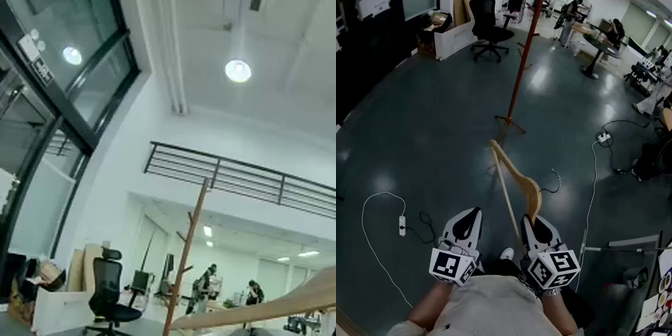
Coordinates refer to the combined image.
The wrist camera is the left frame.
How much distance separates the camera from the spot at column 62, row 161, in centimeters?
Looks like 345.5 cm.

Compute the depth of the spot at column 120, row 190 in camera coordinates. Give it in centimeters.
Depth: 456.2 cm.

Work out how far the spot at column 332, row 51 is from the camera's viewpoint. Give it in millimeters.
Estimated at 3259 mm.

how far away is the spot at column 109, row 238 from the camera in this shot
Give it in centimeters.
Depth: 433.8 cm.

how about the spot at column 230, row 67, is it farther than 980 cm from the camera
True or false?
False.

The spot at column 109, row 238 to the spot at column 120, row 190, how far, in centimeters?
It comes to 100.9 cm.

